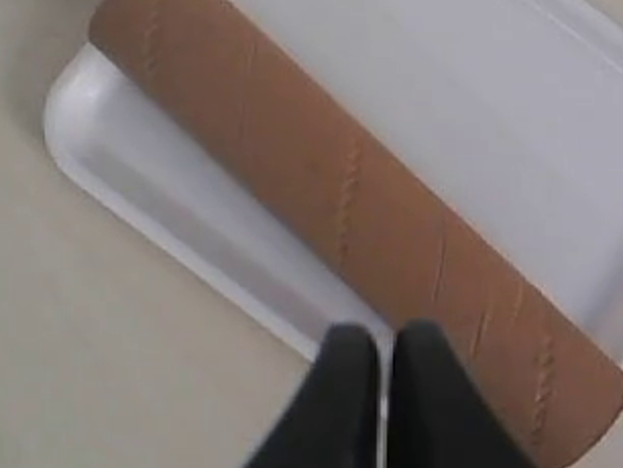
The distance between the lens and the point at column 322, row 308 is 42.0 centimeters.
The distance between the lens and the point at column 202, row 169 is 42.3 centimeters.
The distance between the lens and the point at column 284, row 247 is 42.2 centimeters.
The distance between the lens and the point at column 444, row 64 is 43.7 centimeters.
